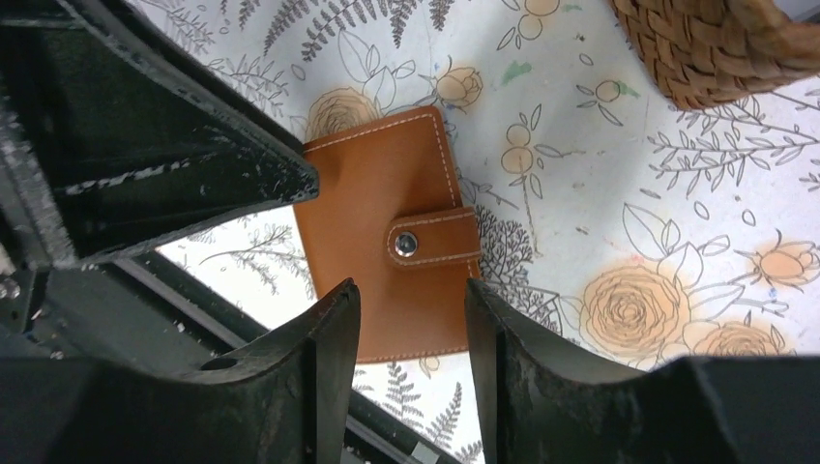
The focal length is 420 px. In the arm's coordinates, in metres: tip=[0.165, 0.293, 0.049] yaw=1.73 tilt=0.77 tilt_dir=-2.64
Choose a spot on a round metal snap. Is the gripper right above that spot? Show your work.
Round metal snap: at (405, 241)
Spot straight below the gripper: (432, 271)
Error right in the image ≈ -0.010 m
Error up in the image ≈ 0.013 m
Image right, in the arm's axes = (cos(yaw), sin(yaw)) = (cos(1.73), sin(1.73)) = (-0.159, 0.987)
Image up, in the arm's axes = (-sin(yaw), cos(yaw)) = (-0.987, -0.159)
Move = error right × image right + error up × image up = -0.010 × (-0.159, 0.987) + 0.013 × (-0.987, -0.159) = (-0.011, -0.012) m
Target = tip + move = (0.165, 0.293) + (-0.011, -0.012) = (0.154, 0.281) m
Distance to move = √((-0.011)² + (-0.012)²) = 0.016 m
Lined up (within 0.02 m)? 0.016 < 0.02, so yes
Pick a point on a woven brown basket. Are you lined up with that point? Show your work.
Woven brown basket: at (724, 48)
Spot straight below the gripper: (432, 271)
Error right in the image ≈ 0.084 m
Error up in the image ≈ 0.070 m
Image right, in the arm's axes = (cos(yaw), sin(yaw)) = (cos(1.73), sin(1.73)) = (-0.159, 0.987)
Image up, in the arm's axes = (-sin(yaw), cos(yaw)) = (-0.987, -0.159)
Move = error right × image right + error up × image up = 0.084 × (-0.159, 0.987) + 0.070 × (-0.987, -0.159) = (-0.082, 0.072) m
Target = tip + move = (0.165, 0.293) + (-0.082, 0.072) = (0.083, 0.365) m
Distance to move = √((-0.082)² + 0.072²) = 0.109 m
Lined up (within 0.02 m)? 0.109 ≥ 0.02, so no
